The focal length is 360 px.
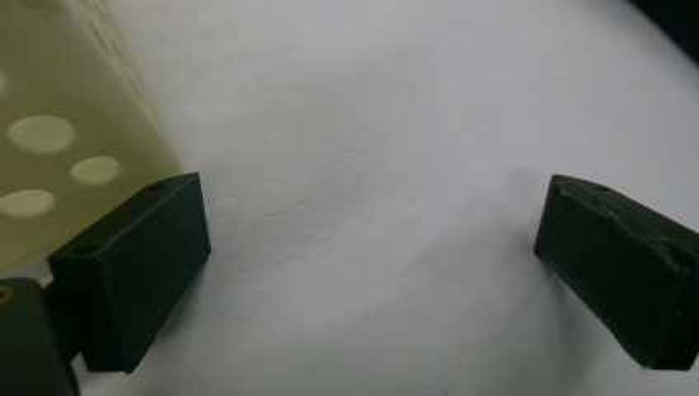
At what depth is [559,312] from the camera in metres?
0.09

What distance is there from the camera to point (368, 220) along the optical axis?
0.10m

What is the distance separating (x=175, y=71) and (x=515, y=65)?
12.0cm

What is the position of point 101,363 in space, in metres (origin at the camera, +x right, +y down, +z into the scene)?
(-0.043, 0.029, 0.062)

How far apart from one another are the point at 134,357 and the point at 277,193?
54 mm

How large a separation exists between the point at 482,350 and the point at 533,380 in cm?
1.3

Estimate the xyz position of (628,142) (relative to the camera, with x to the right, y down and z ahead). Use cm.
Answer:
(9.0, -1.8, 11.5)

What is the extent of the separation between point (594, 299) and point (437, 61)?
91 mm

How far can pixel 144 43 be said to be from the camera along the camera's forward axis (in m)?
0.13

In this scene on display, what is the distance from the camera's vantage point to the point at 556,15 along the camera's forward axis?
0.14 metres

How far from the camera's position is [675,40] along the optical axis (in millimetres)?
134

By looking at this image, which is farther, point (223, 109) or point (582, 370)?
point (223, 109)

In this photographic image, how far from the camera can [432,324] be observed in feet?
0.30

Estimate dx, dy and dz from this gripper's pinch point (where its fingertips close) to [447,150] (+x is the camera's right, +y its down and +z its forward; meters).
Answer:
(0.021, -0.017, 0.000)

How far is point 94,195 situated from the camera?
91 millimetres

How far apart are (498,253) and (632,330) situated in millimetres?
39

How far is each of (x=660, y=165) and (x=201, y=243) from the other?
138mm

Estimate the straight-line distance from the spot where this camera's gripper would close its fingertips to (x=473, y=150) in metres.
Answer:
0.03

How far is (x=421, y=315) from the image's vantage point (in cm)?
9.1

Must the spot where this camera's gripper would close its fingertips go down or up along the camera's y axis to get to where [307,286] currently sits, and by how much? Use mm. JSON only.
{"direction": "down", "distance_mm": 21}

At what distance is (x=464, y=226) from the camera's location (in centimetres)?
10.2

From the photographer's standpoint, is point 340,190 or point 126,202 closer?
point 126,202

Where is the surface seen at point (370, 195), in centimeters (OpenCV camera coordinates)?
(0.6, -0.1, 10.5)

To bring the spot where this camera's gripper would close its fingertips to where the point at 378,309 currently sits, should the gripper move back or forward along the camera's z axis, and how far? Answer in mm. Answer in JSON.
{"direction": "back", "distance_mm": 20}

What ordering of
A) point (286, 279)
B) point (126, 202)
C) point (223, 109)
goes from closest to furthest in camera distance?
point (126, 202) < point (286, 279) < point (223, 109)

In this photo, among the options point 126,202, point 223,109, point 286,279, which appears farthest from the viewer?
point 223,109
